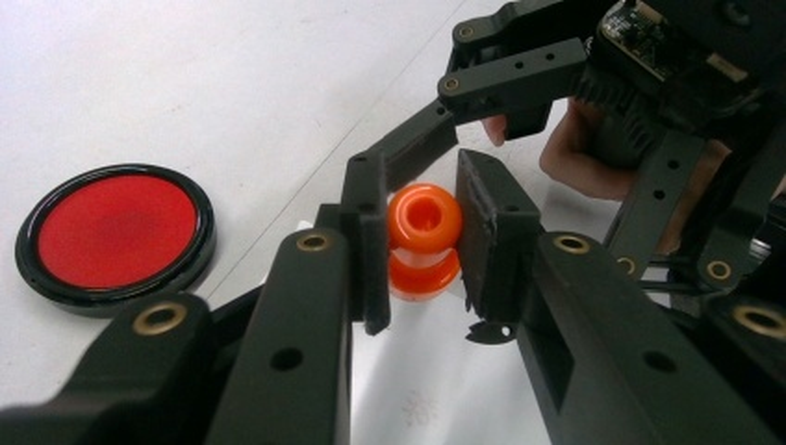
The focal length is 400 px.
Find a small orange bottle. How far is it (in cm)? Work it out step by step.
Location: (423, 210)
Edge pixels: (424, 184), (424, 299)
Size in pixels = 299 - 184 = 115 px
Actual size ≈ 3.3 cm
Depth = focal length × actual size / size in pixels = 400 × 3.3 / 115 = 11.5 cm
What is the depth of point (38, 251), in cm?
14.9
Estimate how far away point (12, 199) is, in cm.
17.1
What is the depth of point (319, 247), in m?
0.078
